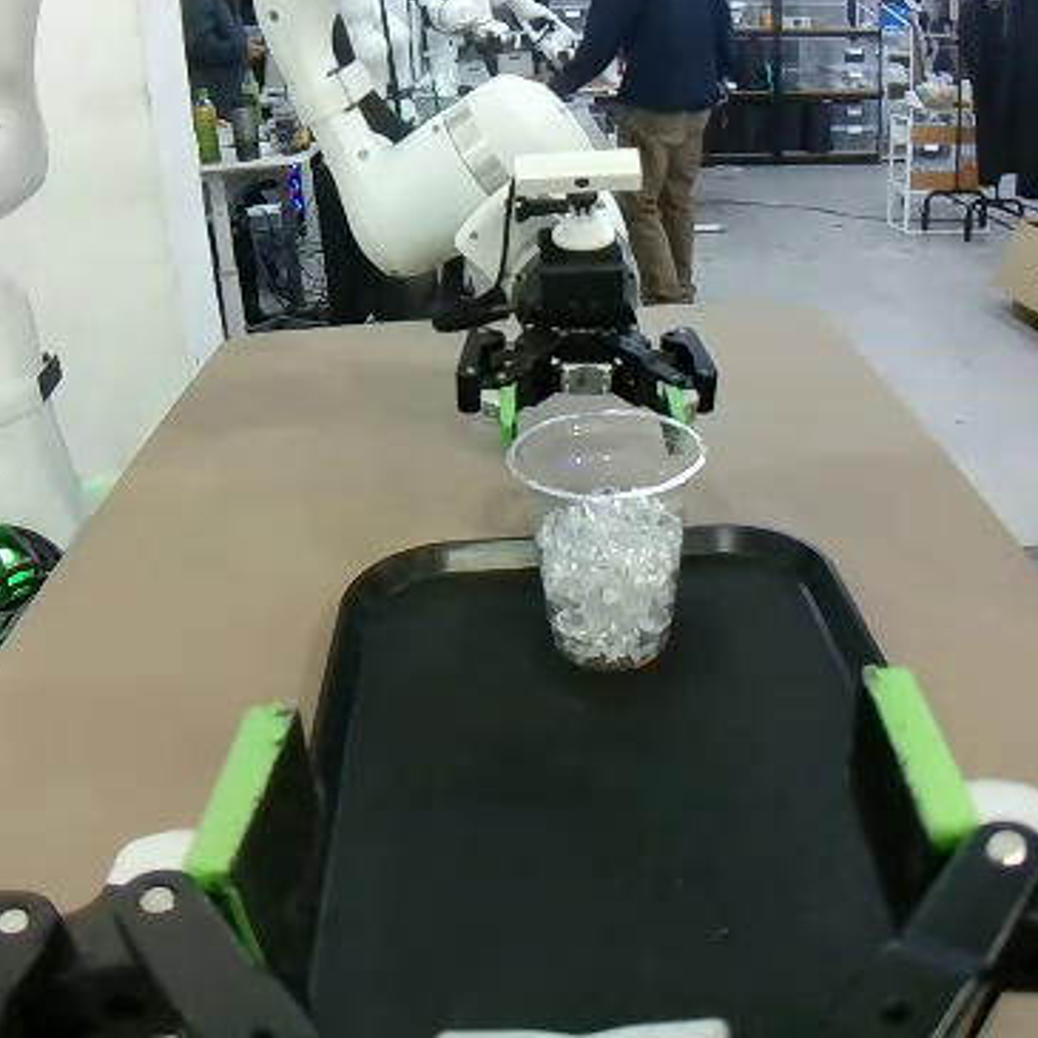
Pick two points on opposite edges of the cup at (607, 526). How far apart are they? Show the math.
Real span ≈ 12.2 cm
Endpoints: (607, 410), (607, 669)
Span in the image = 669 - 410 = 259 px
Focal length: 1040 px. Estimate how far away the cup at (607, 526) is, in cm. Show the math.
Distance from the camera = focal length · real span / span in the image = 1040 · 12.2 / 259 = 49.0 cm
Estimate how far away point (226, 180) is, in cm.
286.5
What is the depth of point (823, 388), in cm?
76.8
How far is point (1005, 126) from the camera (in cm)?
379.0
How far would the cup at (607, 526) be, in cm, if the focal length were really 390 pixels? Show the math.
Distance from the camera = focal length · real span / span in the image = 390 · 12.2 / 259 = 18.4 cm
